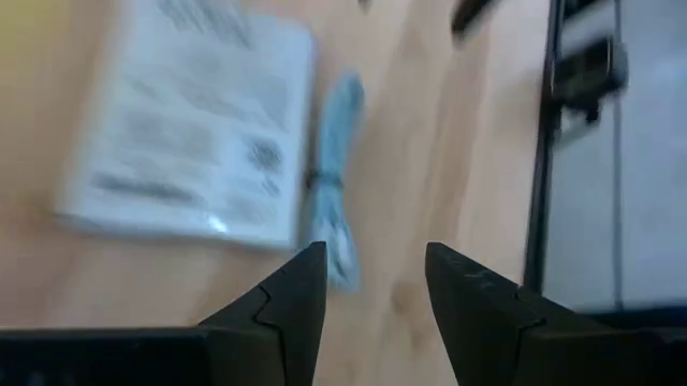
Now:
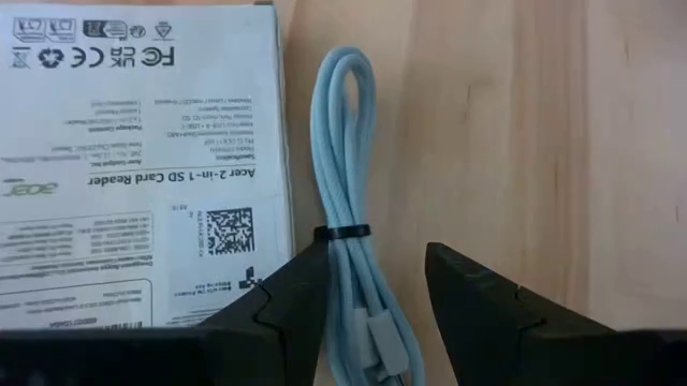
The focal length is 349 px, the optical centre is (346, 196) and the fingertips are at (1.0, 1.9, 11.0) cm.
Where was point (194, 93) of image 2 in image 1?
[259, 69]
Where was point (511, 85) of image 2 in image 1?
[433, 132]
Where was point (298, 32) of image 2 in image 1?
[321, 53]
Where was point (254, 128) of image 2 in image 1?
[289, 101]
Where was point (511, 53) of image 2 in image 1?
[436, 113]
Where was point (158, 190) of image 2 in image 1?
[229, 121]
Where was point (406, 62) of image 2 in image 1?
[379, 97]
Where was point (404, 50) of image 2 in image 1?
[378, 89]
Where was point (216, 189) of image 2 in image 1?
[262, 131]
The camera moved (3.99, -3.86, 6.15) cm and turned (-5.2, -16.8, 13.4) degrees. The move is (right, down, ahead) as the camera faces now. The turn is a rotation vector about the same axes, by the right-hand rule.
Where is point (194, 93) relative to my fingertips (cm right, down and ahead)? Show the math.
Match in image 1: (259, 69)
Lens distortion: small
Corrected for the turn = (259, 69) rotated by (5.2, 16.8, -13.4) degrees = (331, 50)
Shift in x = 331 − 194 = 137 px
Pixels from centre = 331 − 346 = -15 px
Depth = (focal length × move right − pixels from centre × move ahead) / shift = (349 × 3.99 − (-15) × 6.15) / 137 = (1392.51 − (-92.25)) / 137 = 1484.76 / 137 = 10.8 cm
Right of the camera = (x − centre x) × depth / focal length = (194 − 346) × 10.8 / 349 = -4.7 cm
Down from the camera = (y − centre y) × depth / focal length = (93 − 196) × 10.8 / 349 = -3.2 cm
From the fingertips = (right, down, depth) − fingertips = (-4.7, -3.2, 10.8) − (1.0, 1.9, 11.0) = (-5.7, -5.1, -0.2) cm
Would the fingertips close on that exact spot? no
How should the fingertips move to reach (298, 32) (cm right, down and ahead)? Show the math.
Match in image 1: (321, 53)
Lens distortion: small
Corrected for the turn = (321, 53) rotated by (5.2, 16.8, -13.4) degrees = (386, 11)
Shift in x = 386 − 298 = 88 px
Pixels from centre = 386 − 346 = 40 px
Depth = (focal length × move right − pixels from centre × move ahead) / shift = (349 × 3.99 − 40 × 6.15) / 88 = (1392.51 − 246) / 88 = 1146.51 / 88 = 13.0 cm
Right of the camera = (x − centre x) × depth / focal length = (298 − 346) × 13.0 / 349 = -1.8 cm
Down from the camera = (y − centre y) × depth / focal length = (32 − 196) × 13.0 / 349 = -6.1 cm
From the fingertips = (right, down, depth) − fingertips = (-1.8, -6.1, 13.0) − (1.0, 1.9, 11.0) = (-2.8, -8.0, 2.0) cm
Would the fingertips close on that exact spot? no
